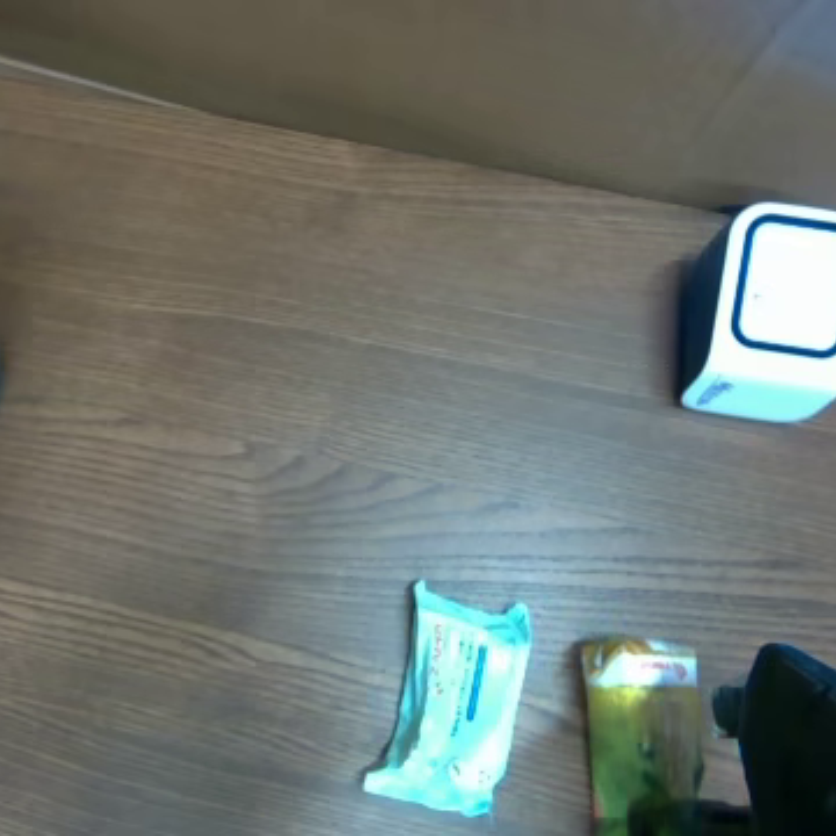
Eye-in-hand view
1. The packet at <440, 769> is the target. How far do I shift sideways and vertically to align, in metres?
Right: 0.061 m and down: 0.296 m.
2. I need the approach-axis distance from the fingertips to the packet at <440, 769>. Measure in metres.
0.228 m.
